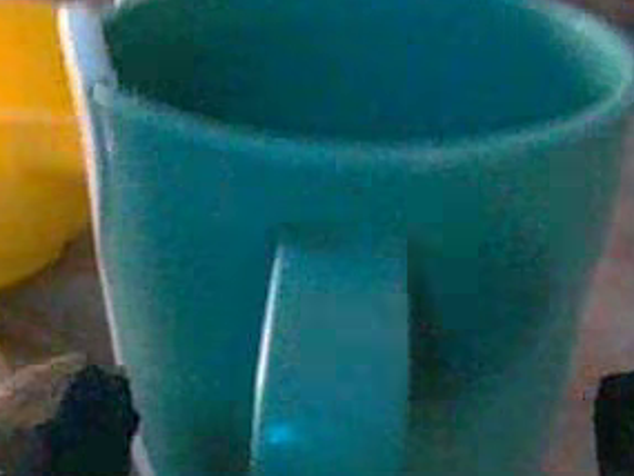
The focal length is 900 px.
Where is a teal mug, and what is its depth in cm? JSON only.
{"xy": [352, 174], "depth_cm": 9.1}
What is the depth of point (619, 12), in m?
0.394
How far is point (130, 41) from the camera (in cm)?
13.6
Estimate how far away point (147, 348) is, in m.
0.116
